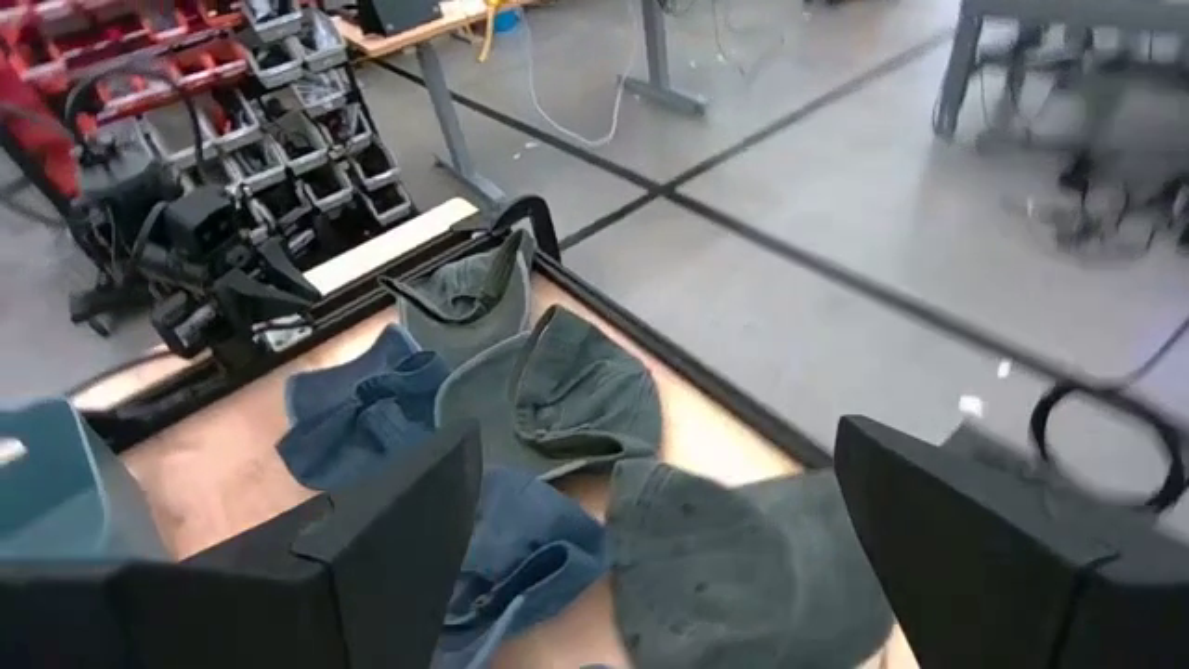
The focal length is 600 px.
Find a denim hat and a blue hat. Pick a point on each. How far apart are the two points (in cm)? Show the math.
Denim hat: at (378, 424), depth ≈ 62.0 cm
Blue hat: at (320, 389), depth ≈ 67.3 cm
Difference in the image plane ≈ 9.1 cm
Depth difference = 67.3 − 62.0 = 5.3 cm
Distance = √(difference in the image plane² + depth difference²) = √(9.1² + 5.3²) = 10.5 cm
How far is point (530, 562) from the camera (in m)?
0.45
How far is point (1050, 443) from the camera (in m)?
1.38
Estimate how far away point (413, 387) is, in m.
0.63
